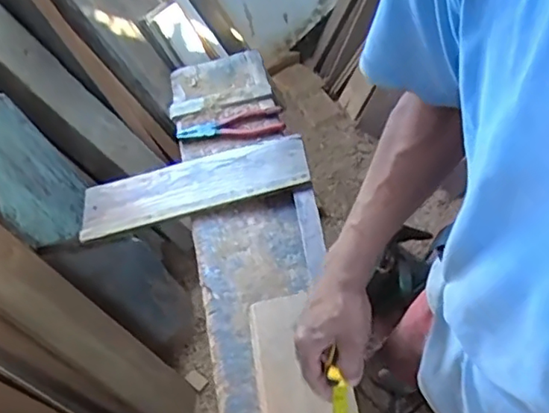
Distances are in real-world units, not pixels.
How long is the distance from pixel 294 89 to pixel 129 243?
3.158 ft

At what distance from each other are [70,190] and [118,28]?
0.600 metres

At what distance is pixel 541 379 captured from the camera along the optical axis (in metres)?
0.365

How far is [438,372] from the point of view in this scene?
1.993ft

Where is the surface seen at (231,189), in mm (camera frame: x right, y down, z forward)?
(-72, -29, 993)

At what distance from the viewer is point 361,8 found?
1903 mm

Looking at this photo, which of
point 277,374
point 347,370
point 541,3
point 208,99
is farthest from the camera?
point 208,99

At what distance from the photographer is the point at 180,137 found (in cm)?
111.3

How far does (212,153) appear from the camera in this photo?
1.068m

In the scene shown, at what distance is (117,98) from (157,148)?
15.3 centimetres

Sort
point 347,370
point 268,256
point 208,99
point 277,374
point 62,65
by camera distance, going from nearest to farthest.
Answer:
point 347,370, point 277,374, point 268,256, point 208,99, point 62,65

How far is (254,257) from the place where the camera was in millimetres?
929

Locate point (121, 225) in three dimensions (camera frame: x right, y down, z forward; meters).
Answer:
(-0.260, 0.033, 1.000)

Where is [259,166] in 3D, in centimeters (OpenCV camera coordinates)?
(-2.5, -7.0, 101.6)

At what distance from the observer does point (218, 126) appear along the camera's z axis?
1.115 metres

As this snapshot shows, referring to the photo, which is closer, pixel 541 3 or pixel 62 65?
pixel 541 3

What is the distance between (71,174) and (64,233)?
0.382 feet

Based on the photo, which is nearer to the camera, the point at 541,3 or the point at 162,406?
the point at 541,3

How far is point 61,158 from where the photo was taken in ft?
3.717

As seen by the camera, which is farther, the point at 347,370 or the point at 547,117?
the point at 347,370

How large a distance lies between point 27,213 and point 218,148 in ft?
1.167

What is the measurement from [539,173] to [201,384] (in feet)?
3.905

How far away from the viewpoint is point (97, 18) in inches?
57.67
